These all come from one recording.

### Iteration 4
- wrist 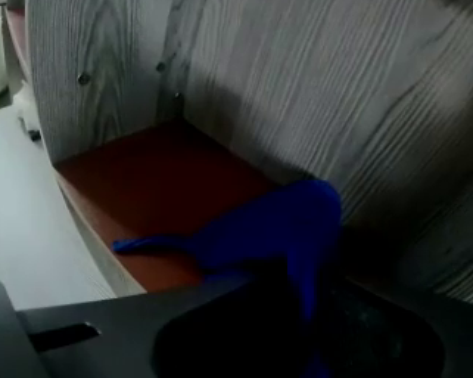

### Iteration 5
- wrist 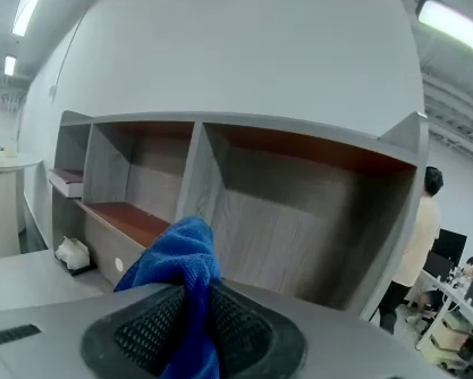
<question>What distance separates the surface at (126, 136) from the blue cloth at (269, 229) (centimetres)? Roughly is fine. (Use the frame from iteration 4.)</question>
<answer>About 16 centimeters.</answer>
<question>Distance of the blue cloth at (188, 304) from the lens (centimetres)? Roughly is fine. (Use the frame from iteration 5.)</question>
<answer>Approximately 9 centimeters.</answer>
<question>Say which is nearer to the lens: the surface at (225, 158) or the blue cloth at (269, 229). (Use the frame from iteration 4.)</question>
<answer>The blue cloth at (269, 229) is closer.</answer>
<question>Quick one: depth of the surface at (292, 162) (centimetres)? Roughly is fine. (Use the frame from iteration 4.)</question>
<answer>Its depth is about 18 centimeters.</answer>
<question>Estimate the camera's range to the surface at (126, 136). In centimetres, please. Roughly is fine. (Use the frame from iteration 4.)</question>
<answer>About 20 centimeters.</answer>
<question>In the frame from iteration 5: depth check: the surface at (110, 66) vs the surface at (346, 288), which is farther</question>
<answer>My answer is the surface at (110, 66).</answer>
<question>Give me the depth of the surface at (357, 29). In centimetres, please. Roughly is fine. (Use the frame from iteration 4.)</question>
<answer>I'd say 10 centimeters.</answer>
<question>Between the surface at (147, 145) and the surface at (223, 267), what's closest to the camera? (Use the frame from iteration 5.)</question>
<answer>Pretty sure it's the surface at (223, 267).</answer>
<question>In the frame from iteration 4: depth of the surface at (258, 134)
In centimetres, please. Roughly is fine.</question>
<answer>I'd estimate 19 centimeters.</answer>
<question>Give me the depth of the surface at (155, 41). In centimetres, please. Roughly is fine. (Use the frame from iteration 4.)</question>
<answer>Looks like 16 centimeters.</answer>
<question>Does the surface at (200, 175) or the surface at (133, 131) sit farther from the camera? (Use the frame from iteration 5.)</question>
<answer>The surface at (133, 131) is the farther one.</answer>
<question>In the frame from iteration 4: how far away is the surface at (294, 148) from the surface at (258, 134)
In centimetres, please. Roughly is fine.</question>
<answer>I get 3 centimeters.</answer>
